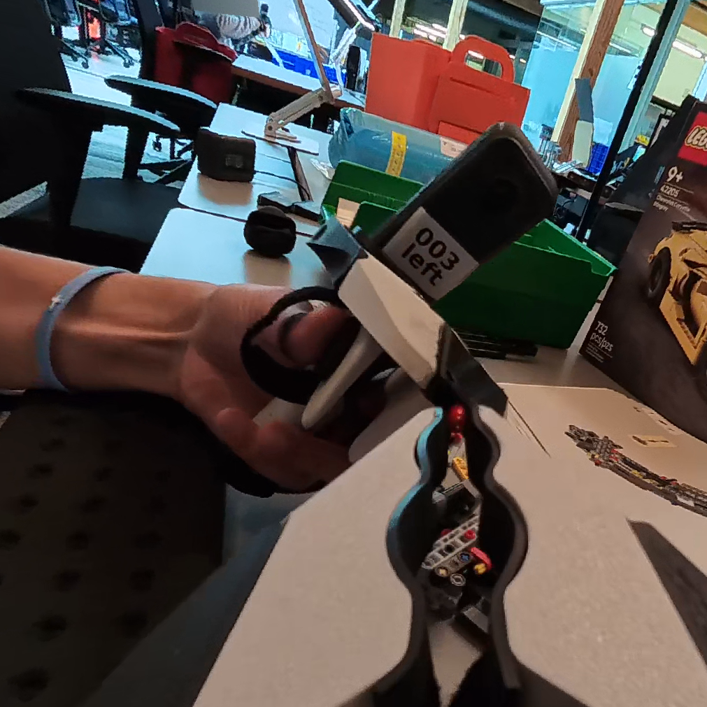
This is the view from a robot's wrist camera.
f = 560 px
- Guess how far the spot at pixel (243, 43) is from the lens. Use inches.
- ~146.4 in
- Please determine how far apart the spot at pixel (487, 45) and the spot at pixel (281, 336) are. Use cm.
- ~142.9 cm
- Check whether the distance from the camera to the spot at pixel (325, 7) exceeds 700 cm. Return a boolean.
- false
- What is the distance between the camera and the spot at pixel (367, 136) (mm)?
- ~1271 mm
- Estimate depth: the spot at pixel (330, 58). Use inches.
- ~170.7 in
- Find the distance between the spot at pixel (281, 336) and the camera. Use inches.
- ~8.9 in
